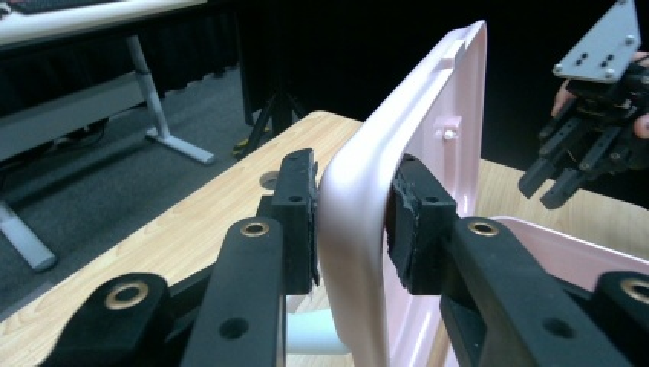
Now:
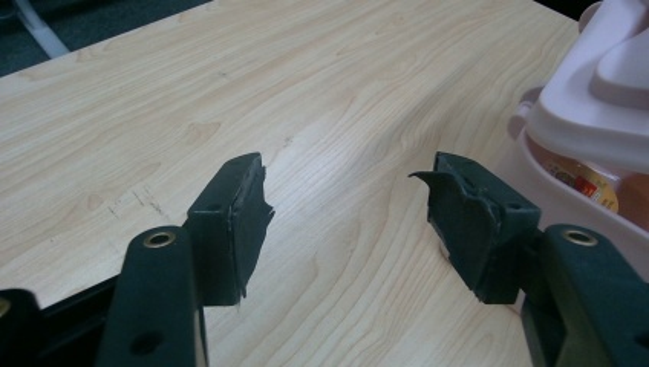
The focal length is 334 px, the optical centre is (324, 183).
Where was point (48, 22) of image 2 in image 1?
[16, 211]
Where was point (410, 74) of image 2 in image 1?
hidden
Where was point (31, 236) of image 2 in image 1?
out of view
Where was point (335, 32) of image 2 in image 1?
hidden
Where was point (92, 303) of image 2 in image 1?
on the gripper
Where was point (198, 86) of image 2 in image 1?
hidden
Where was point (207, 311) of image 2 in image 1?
out of view
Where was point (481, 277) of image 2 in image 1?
on the gripper
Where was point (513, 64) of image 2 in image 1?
hidden
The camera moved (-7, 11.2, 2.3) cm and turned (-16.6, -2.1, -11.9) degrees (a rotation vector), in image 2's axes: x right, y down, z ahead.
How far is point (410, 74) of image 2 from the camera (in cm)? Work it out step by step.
Match in image 1: hidden, so can't triangulate
Estimated depth ≈ 39.9 cm
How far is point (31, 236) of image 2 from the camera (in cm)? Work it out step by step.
Match in image 1: out of view, so can't triangulate
Estimated depth ≈ 24.2 cm
